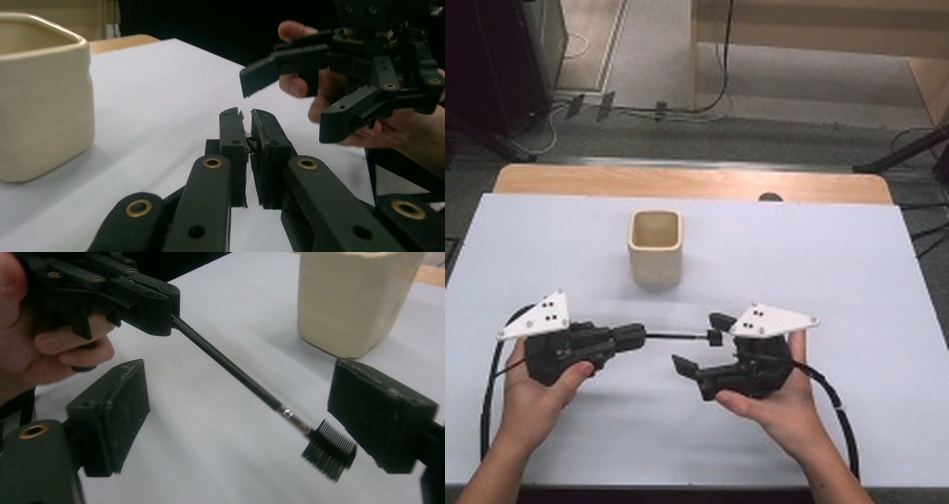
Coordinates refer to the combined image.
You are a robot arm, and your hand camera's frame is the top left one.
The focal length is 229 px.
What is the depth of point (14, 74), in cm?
13.9
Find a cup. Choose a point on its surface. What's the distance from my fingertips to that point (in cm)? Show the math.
Where the fingertips would meet: pixel (243, 129), depth ~ 11.2 cm
Cup: pixel (41, 99), depth ~ 15.9 cm
Forward = object depth - fingertip depth = 15.9 - 11.2 = 4.7 cm
Right of the fingertips ~ -13.7 cm
Down from the fingertips ~ -2.1 cm
Total distance = sqrt(forward**2 + right**2 + down**2) = sqrt(4.7**2 + (-13.7)**2 + (-2.1)**2) = 14.6 cm
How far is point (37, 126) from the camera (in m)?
0.165
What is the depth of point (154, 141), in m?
0.270
